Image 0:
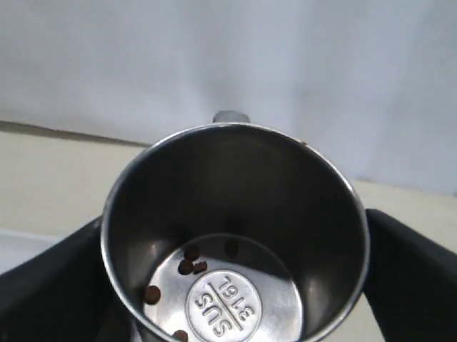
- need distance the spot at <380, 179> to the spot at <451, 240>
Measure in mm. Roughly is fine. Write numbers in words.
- one hundred thirteen millimetres
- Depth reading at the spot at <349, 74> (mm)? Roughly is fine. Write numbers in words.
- four hundred nine millimetres
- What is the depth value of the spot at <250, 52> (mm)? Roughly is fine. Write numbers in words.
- four hundred twelve millimetres
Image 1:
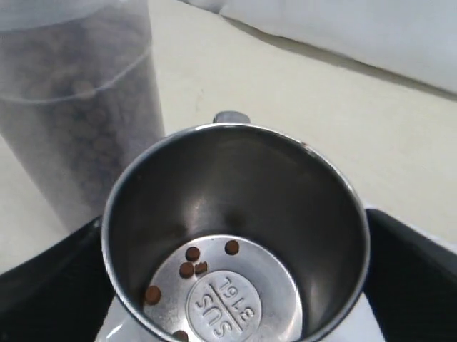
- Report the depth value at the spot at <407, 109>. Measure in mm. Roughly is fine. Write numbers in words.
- three hundred fifty-two millimetres
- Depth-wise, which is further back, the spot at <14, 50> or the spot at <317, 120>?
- the spot at <317, 120>
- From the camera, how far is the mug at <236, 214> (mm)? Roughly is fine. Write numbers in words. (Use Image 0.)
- one hundred thirty-five millimetres
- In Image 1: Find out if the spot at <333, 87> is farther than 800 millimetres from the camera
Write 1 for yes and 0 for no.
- 0
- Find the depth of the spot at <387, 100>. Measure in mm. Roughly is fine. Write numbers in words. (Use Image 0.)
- four hundred twenty-one millimetres
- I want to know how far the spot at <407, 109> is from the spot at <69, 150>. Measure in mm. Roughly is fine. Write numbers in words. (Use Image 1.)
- three hundred twenty-one millimetres
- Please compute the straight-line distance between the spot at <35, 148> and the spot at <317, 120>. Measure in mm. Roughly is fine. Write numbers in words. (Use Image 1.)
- two hundred fifty-four millimetres
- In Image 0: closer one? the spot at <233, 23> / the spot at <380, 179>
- the spot at <233, 23>
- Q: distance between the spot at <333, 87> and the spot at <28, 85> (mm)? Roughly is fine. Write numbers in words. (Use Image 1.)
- three hundred twenty millimetres
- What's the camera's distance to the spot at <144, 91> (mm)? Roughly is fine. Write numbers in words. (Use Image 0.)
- four hundred sixty-four millimetres
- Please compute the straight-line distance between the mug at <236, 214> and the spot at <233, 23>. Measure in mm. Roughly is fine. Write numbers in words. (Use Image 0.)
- three hundred eleven millimetres
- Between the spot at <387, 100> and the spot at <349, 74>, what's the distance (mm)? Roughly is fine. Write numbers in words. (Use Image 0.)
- fifty-eight millimetres
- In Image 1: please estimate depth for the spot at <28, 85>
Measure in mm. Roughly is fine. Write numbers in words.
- one hundred twenty-six millimetres
